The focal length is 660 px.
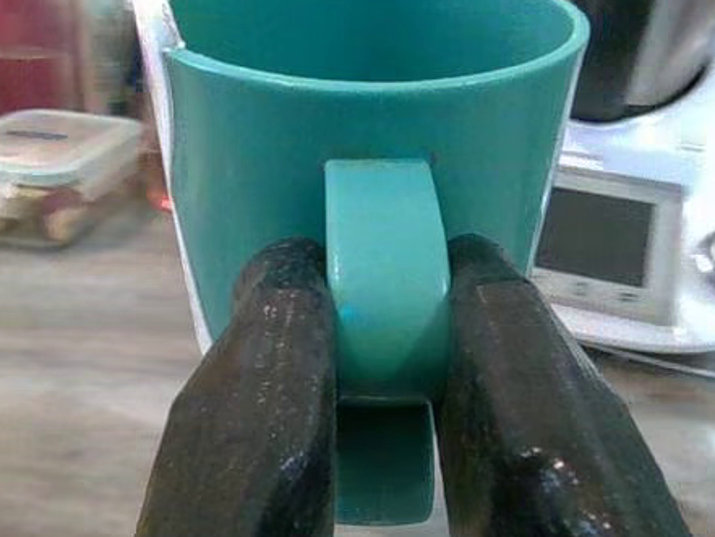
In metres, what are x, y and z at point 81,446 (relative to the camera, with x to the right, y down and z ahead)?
(-0.117, 0.075, 0.278)

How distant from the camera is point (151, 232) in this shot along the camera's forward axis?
0.482 m

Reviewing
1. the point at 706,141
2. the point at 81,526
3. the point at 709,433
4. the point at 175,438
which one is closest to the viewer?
the point at 175,438

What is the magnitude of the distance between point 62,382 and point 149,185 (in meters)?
0.242

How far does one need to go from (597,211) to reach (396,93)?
33.0cm

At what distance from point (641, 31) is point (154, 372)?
306 mm

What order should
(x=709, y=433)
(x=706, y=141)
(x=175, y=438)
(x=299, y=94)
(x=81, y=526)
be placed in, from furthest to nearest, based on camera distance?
1. (x=706, y=141)
2. (x=709, y=433)
3. (x=81, y=526)
4. (x=299, y=94)
5. (x=175, y=438)

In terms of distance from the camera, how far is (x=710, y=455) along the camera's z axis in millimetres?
319

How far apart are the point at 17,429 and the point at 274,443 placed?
0.271 metres

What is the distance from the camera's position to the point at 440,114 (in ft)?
0.288

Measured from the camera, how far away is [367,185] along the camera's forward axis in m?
0.085

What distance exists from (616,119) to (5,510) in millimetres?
378

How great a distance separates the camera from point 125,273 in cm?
42.1

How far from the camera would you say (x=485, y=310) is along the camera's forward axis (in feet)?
0.237

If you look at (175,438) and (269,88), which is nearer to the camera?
(175,438)

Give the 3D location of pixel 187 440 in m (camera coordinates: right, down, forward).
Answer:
(-0.016, 0.016, 0.060)

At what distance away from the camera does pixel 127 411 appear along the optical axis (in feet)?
0.991

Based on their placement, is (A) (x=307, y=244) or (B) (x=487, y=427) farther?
(A) (x=307, y=244)

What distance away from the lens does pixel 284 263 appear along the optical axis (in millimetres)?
84

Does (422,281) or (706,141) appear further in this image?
(706,141)

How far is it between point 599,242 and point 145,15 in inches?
12.73

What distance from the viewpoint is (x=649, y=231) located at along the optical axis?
37.6 cm

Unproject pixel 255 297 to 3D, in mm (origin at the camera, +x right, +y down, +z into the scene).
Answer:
(-12, 3, 76)
